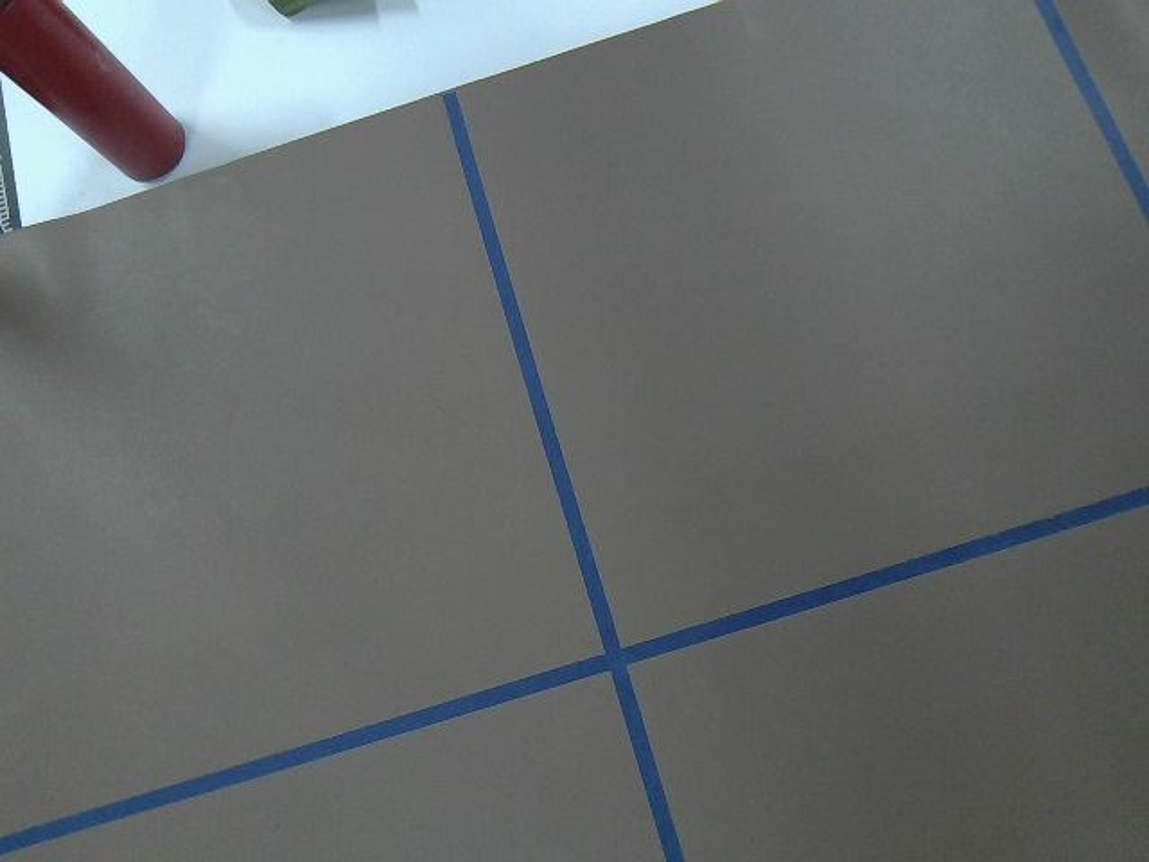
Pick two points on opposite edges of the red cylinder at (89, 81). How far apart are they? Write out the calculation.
Actual span ~ 6.0 cm
Edges: (56, 115), (113, 58)
Span in pixels = sqrt((113 - 56)**2 + (115 - 58)**2) = 81 px
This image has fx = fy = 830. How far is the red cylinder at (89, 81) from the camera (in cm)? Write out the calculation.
Distance = focal length * actual span / span in pixels = 830 * 6.0 / 81 = 61.5 cm
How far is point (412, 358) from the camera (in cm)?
54.6
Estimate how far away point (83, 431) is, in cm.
55.7
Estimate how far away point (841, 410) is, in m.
0.512
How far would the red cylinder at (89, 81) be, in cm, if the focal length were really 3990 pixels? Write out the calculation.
Distance = focal length * actual span / span in pixels = 3990 * 6.0 / 81 = 295.6 cm
